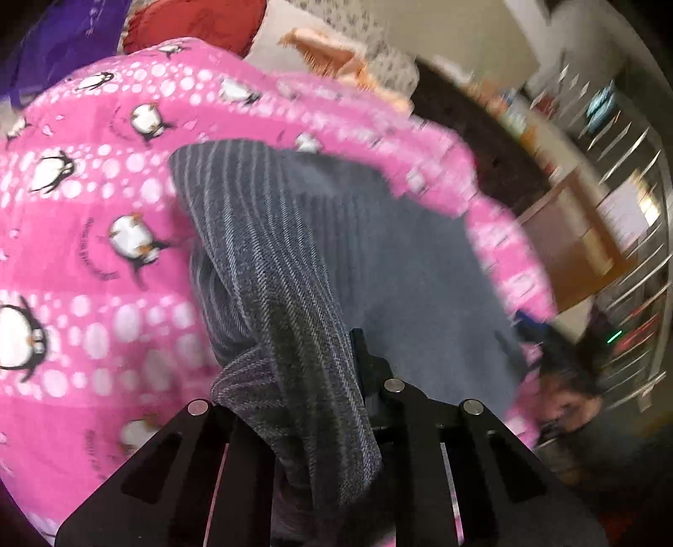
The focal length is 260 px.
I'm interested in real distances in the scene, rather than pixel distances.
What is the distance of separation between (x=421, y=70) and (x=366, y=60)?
1.604 feet

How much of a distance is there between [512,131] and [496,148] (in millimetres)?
116

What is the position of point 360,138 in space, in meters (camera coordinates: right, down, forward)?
(0.045, -0.212, 0.362)

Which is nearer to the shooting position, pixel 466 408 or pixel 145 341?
pixel 466 408

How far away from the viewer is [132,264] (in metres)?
0.138

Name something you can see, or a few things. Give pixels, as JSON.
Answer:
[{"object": "dark grey striped woven garment", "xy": [274, 261]}]

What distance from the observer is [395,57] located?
81.3 cm

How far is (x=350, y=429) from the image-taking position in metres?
0.063

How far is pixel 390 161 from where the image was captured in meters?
0.386

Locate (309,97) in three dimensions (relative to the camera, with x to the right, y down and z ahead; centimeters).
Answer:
(-3.4, -27.5, 33.2)

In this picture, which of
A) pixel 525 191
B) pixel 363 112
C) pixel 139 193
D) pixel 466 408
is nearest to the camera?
pixel 466 408

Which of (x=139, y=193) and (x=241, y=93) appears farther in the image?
(x=241, y=93)

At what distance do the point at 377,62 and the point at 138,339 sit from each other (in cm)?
119.6

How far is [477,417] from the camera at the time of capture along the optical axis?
2.46 inches

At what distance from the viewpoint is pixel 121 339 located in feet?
0.378

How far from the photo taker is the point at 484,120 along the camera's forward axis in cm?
83.7

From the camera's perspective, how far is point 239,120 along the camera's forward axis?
0.832 ft

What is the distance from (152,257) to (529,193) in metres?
1.104
